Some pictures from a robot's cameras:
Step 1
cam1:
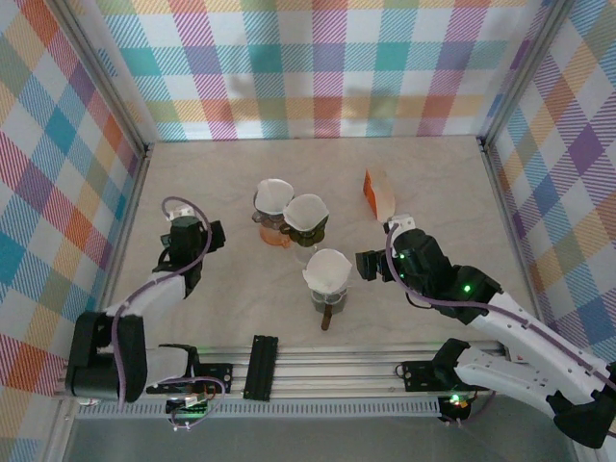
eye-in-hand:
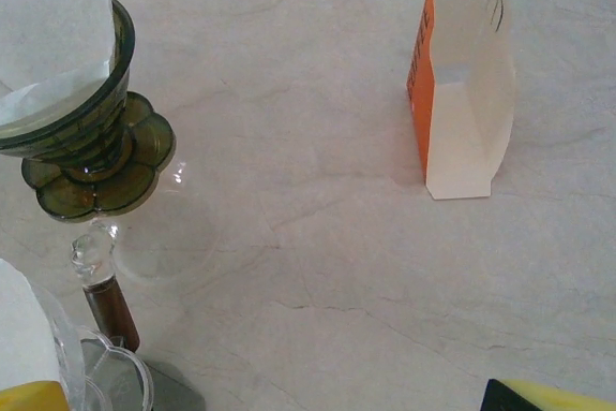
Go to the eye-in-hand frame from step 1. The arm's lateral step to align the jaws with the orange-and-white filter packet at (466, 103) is 17.9cm right.
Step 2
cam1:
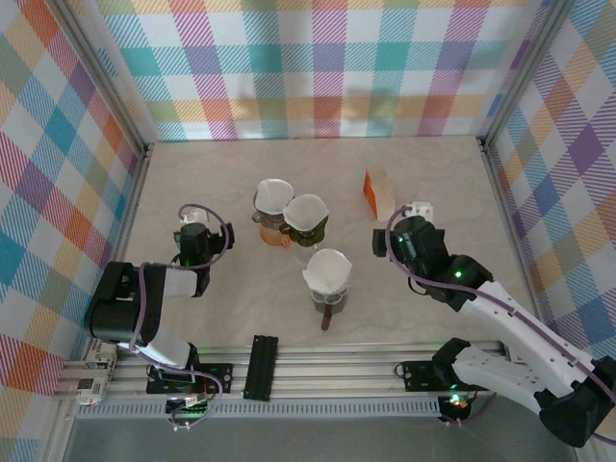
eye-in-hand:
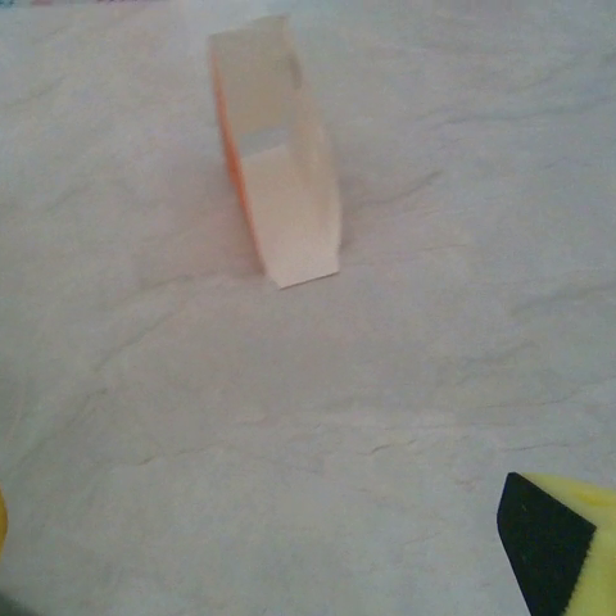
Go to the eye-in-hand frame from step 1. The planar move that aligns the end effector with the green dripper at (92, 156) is 9.9cm left and 1.3cm up.
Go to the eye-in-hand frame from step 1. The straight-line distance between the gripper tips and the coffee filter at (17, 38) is 21.8cm.
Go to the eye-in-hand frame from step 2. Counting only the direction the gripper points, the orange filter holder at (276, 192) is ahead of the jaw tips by 32.1cm.
